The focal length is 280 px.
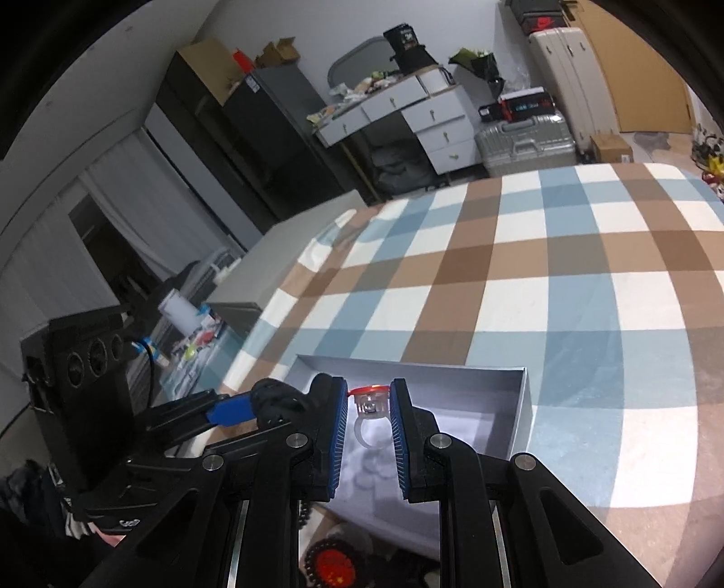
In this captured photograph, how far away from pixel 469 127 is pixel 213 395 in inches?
63.46

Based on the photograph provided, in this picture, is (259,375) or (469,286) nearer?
(469,286)

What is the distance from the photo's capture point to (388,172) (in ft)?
5.724

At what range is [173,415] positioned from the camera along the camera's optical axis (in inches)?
5.72

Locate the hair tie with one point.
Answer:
[272,400]

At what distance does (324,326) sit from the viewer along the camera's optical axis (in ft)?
1.184

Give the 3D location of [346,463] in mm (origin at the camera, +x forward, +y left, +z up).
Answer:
(201, 18, -120)

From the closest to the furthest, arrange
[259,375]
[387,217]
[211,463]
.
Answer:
[211,463], [259,375], [387,217]

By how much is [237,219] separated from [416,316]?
300.1 cm

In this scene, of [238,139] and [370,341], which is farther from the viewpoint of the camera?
[238,139]

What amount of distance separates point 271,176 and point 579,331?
239.9 cm

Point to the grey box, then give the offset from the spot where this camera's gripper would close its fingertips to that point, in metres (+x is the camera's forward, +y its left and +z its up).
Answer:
(521, 407), offset (-0.024, -0.066, -0.005)

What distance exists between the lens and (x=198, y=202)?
8.538ft

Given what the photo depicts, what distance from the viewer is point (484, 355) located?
0.677 feet

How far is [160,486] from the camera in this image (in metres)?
0.088

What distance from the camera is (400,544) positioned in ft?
0.308

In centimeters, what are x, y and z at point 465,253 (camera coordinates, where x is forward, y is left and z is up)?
(30.7, -11.2, 7.1)

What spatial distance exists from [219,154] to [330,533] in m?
2.853

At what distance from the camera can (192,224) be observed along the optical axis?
2685mm
